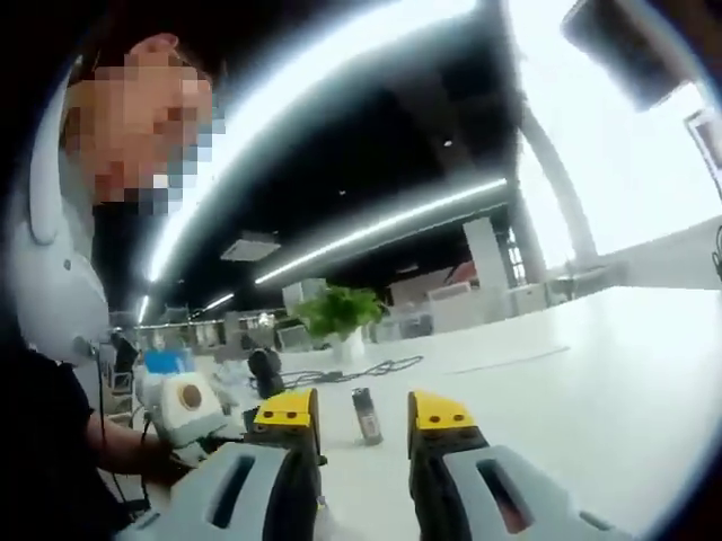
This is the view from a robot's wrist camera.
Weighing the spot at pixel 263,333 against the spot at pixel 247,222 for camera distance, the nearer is the spot at pixel 247,222.
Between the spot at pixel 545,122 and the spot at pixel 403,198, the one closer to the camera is the spot at pixel 545,122.
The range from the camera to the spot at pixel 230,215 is 2.87 metres.
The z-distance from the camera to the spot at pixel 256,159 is 2.12 metres.
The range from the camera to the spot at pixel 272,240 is 3.78 metres.
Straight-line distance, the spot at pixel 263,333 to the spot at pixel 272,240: 2.24 metres.
